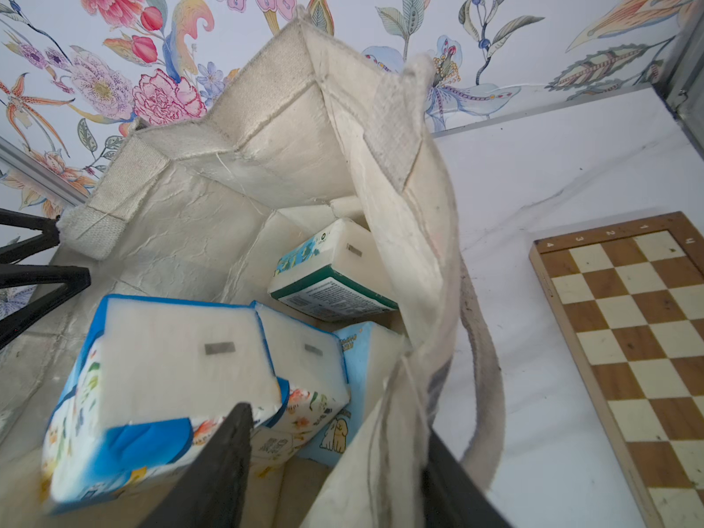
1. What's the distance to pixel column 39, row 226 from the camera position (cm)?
around 21.5 cm
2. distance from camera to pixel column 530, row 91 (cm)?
around 47.0 cm
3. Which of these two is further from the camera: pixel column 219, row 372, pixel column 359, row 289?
pixel column 359, row 289
